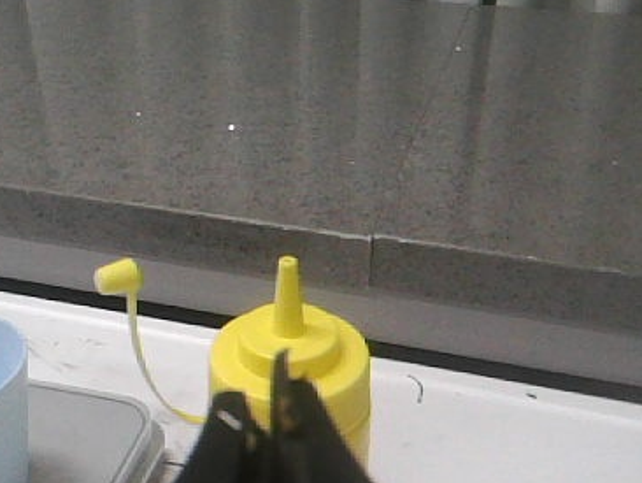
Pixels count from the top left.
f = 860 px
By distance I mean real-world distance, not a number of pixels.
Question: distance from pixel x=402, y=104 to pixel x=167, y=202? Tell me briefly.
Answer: 271 mm or so.

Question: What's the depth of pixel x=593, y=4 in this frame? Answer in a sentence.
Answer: The depth is 1074 mm.

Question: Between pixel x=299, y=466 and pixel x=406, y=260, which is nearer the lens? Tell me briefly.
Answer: Pixel x=299, y=466, I think.

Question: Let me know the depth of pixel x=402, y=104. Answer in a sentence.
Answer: It's roughly 767 mm from the lens.

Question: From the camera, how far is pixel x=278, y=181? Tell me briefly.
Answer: Maybe 618 mm.

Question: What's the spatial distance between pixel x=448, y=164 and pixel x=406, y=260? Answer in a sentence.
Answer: The distance is about 131 mm.

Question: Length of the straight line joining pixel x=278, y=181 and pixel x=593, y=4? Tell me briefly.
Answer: Roughly 630 mm.

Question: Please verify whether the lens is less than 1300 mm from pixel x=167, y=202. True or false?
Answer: True.

